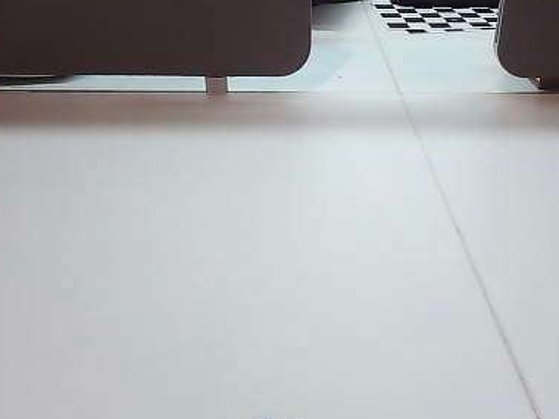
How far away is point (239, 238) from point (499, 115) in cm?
34.8

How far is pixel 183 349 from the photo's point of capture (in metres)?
0.367

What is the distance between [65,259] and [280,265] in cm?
13.8

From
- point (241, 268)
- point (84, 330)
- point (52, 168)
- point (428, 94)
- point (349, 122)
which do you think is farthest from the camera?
point (428, 94)

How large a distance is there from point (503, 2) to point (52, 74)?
478 mm

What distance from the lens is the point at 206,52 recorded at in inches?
27.61

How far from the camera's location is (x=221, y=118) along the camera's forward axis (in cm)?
67.2

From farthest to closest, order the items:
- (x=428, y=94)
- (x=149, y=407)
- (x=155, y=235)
1. (x=428, y=94)
2. (x=155, y=235)
3. (x=149, y=407)

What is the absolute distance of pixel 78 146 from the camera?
2.003 ft

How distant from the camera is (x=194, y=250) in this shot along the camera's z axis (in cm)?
45.4

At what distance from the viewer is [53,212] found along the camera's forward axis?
1.659 ft

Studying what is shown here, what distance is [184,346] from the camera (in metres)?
0.370

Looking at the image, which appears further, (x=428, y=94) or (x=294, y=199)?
(x=428, y=94)

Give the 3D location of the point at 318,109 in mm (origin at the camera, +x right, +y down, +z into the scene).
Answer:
(40, -104, 692)

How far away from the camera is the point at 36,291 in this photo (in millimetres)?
417

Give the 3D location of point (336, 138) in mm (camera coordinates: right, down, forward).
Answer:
(53, -66, 623)

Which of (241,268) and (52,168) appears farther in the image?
(52,168)

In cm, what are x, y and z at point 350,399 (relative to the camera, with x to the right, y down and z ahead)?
(3.5, 9.4, 33.1)

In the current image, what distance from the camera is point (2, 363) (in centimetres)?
36.2

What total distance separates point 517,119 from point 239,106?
0.943ft

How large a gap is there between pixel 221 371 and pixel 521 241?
0.232m

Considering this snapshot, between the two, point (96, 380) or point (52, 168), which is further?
point (52, 168)

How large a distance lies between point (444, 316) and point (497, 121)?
338 mm
